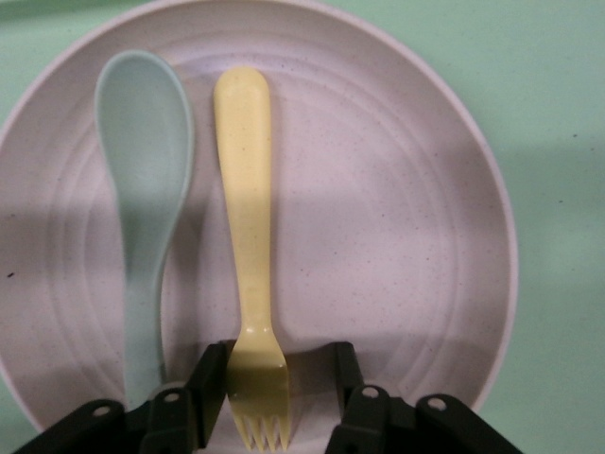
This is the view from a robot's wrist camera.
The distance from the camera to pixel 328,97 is 0.143 metres.
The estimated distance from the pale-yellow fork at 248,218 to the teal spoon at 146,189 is 0.040 metres.
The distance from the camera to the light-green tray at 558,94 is 0.140 metres.
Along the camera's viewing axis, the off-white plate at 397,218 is 0.148 metres out.
